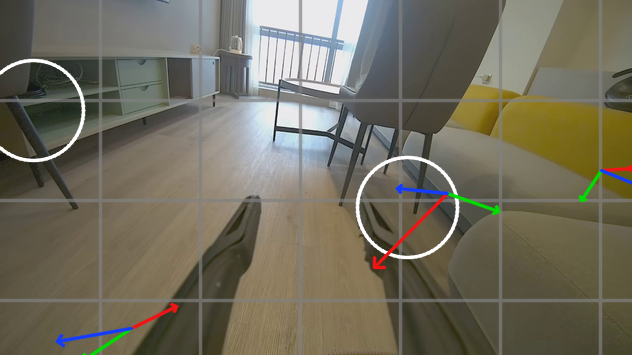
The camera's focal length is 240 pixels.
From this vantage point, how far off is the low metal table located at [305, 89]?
Roughly 1.57 m.
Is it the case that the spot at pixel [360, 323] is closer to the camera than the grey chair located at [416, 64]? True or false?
True.
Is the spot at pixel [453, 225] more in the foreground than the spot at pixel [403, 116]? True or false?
False.
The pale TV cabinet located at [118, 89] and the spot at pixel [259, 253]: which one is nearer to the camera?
I'd say the spot at pixel [259, 253].
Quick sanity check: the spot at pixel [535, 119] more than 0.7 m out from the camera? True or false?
True.
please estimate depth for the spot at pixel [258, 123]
The camera is 2.36 m from the spot at pixel [258, 123].
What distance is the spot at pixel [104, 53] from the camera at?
That's 1.15 m.
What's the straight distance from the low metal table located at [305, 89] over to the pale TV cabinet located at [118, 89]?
That's roughly 1.07 m.
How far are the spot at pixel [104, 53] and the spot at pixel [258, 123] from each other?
About 1.31 m, straight-line.
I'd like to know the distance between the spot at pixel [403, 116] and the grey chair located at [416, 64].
Around 0.21 m.
